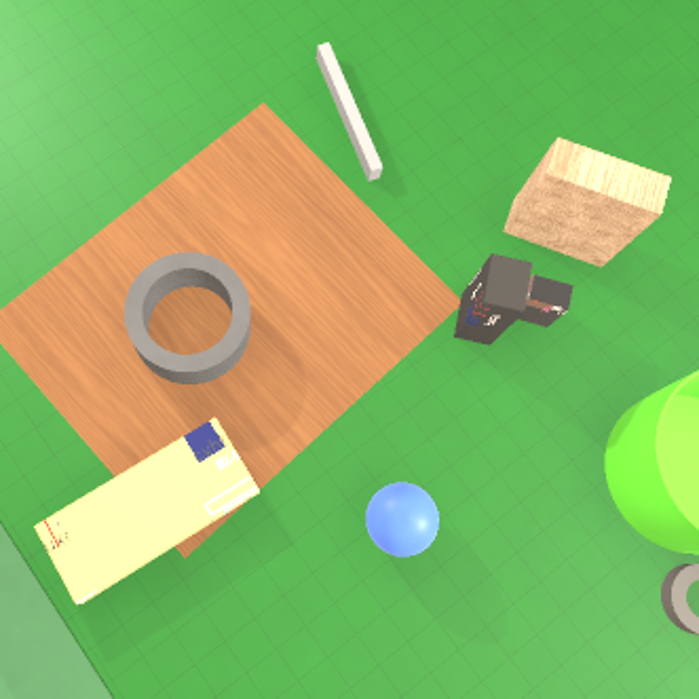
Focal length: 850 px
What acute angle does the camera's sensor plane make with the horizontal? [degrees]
roughly 16 degrees
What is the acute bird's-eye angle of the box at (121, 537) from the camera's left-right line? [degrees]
roughly 33 degrees
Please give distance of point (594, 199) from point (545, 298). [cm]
roughly 9.0 cm
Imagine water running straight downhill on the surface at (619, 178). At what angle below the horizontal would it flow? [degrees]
roughly 0 degrees
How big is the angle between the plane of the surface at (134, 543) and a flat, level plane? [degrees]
roughly 0 degrees
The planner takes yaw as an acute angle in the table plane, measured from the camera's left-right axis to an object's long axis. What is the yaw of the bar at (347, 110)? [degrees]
roughly 69 degrees
